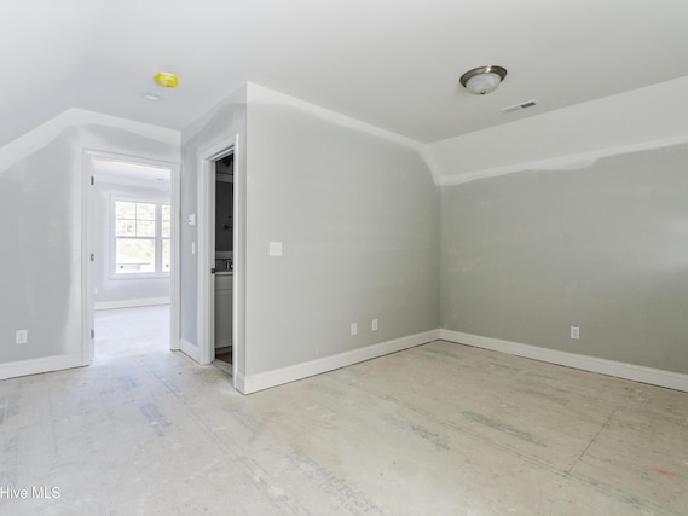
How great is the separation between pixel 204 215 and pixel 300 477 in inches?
103

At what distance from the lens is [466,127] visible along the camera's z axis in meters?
3.75

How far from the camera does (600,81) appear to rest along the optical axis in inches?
108

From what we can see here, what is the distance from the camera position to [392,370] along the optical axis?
3.37 m

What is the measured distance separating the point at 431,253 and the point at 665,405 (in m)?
2.51

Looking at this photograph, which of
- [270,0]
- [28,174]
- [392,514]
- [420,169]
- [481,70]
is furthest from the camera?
[420,169]

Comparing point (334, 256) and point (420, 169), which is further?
point (420, 169)

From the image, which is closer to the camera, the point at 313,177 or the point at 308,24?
the point at 308,24

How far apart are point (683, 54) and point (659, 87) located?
17.1 inches

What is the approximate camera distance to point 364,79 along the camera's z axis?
2.71 m

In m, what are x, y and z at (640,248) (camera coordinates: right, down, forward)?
(2.63, -0.09, 3.18)

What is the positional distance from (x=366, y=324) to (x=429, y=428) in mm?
1505

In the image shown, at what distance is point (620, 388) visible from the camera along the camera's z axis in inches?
118

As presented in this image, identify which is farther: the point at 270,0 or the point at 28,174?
the point at 28,174

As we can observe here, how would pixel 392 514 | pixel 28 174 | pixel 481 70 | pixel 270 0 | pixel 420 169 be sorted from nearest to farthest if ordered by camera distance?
pixel 392 514 → pixel 270 0 → pixel 481 70 → pixel 28 174 → pixel 420 169

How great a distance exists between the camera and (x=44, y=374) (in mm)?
3090

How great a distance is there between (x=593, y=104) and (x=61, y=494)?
4.45 meters

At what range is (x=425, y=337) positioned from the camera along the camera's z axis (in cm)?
436

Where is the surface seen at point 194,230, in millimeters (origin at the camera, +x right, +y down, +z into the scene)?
(-1576, -291, 3680)

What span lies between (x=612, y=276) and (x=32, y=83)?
15.7 feet

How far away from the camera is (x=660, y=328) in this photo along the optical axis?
10.1 feet

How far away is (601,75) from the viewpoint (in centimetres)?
264

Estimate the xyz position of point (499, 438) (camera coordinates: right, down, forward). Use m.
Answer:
(0.95, 1.10, 2.16)
